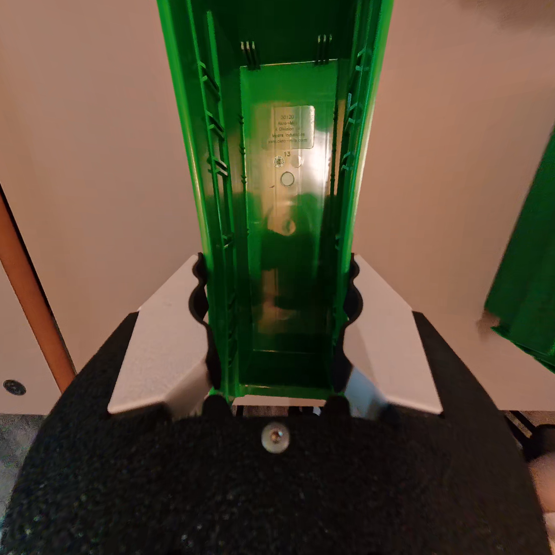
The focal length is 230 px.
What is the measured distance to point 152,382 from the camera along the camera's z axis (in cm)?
6.4

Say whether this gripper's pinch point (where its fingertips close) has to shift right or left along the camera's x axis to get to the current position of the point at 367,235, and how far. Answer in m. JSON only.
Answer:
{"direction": "right", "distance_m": 0.119}

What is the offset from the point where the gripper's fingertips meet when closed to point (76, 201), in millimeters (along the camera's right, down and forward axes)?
(-257, -82, 145)

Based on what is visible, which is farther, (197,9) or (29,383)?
(29,383)

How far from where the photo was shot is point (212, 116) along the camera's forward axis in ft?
0.481

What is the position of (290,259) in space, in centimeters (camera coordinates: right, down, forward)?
(1.2, -1.7, 21.8)

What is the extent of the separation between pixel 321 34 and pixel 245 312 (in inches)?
8.42

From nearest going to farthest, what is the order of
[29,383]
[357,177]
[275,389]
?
1. [357,177]
2. [275,389]
3. [29,383]

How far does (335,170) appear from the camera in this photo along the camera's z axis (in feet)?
0.627

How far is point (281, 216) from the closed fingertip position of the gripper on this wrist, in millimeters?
72

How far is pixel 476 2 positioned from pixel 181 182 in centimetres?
34.7

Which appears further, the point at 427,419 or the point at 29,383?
the point at 29,383

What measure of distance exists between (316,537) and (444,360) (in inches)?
2.30

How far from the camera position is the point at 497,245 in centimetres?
30.7

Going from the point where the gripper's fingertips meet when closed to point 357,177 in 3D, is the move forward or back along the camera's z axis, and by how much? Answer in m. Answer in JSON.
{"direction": "back", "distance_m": 0.034}

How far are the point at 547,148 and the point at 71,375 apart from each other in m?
0.744

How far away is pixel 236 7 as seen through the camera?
0.467ft

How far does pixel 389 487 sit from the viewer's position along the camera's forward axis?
43 millimetres

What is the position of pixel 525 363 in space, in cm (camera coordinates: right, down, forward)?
(39.9, 13.8, 37.5)

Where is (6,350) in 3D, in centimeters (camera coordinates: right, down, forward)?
(-41.9, 11.3, 36.0)

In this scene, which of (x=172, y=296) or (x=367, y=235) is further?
(x=367, y=235)

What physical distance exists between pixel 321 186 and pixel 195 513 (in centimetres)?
20.6

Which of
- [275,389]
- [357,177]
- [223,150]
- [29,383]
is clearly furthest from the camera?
[29,383]

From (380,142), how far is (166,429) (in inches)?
12.60

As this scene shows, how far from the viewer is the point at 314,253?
0.213 m

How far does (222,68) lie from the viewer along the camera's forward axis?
15.8cm

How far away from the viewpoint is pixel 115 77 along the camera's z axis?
0.819ft
